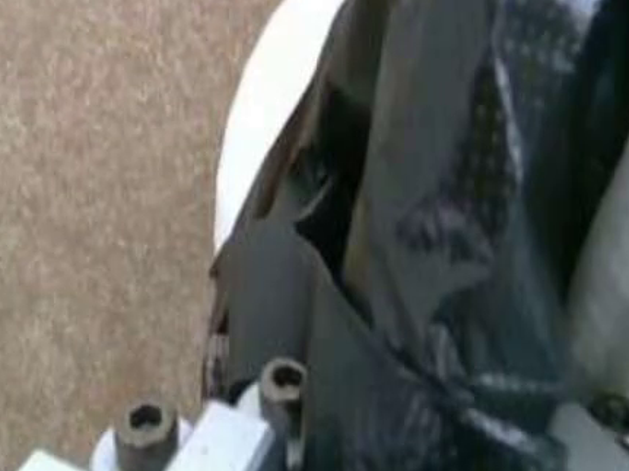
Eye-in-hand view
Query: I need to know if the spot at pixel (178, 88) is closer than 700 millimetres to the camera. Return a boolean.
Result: True
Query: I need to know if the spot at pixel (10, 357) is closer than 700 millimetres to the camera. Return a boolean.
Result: True
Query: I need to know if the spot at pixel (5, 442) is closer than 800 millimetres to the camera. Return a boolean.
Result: True
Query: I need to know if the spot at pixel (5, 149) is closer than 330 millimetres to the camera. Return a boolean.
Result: False
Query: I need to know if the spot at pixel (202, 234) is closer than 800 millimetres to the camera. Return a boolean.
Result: True
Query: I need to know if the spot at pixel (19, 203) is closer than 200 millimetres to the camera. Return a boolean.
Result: False
